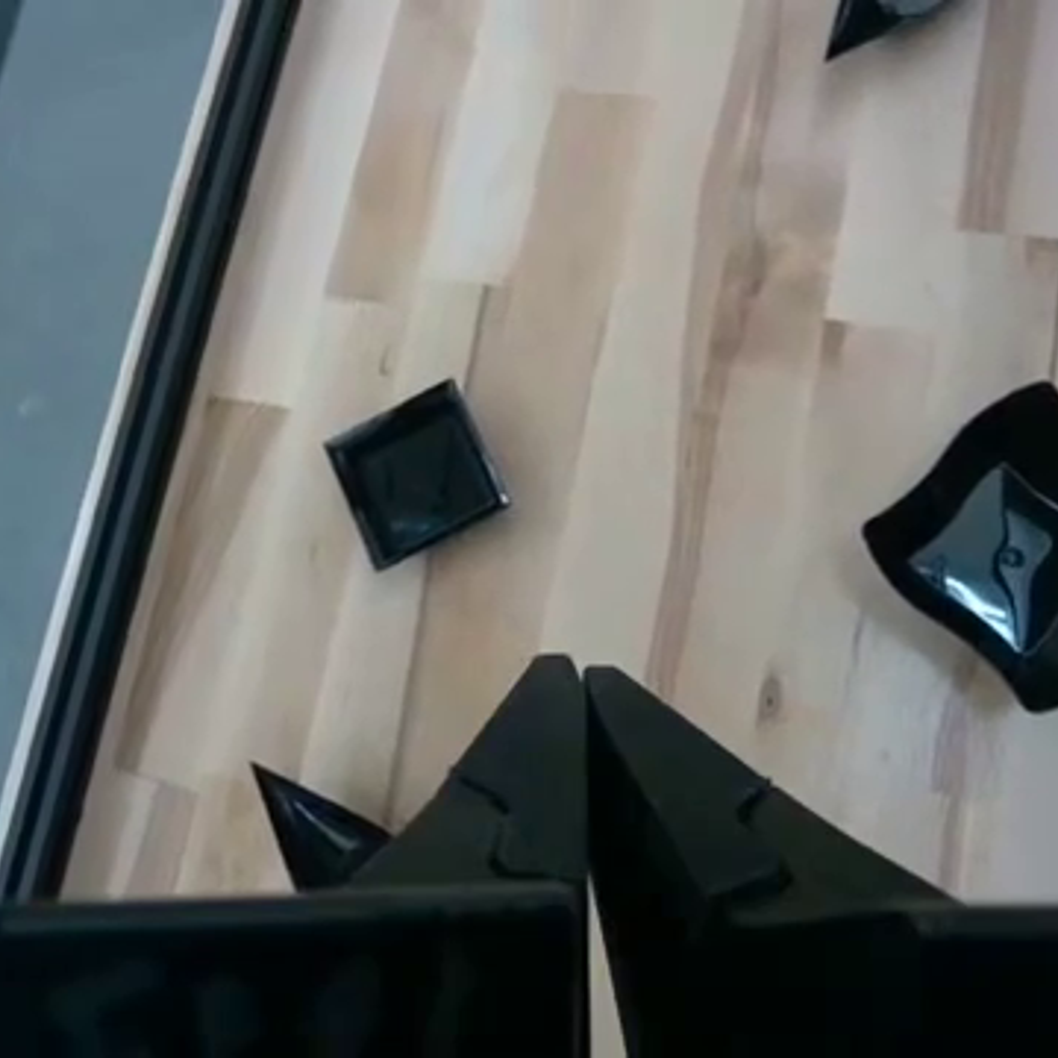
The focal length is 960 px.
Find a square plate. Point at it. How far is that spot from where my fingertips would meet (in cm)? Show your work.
Where the fingertips would meet: at (593, 704), depth ~ 11.0 cm
Square plate: at (418, 480), depth ~ 39.8 cm
Ahead = object depth - fingertip depth = 39.8 - 11.0 = 28.8 cm
Right of the fingertips ~ -4.6 cm
Down from the fingertips ~ -4.3 cm
Total distance = sqrt(ahead**2 + right**2 + down**2) = sqrt(28.8**2 + (-4.6)**2 + (-4.3)**2) = 29.5 cm
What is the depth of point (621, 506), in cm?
38.8
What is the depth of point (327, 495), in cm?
41.7
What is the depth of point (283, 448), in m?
0.426
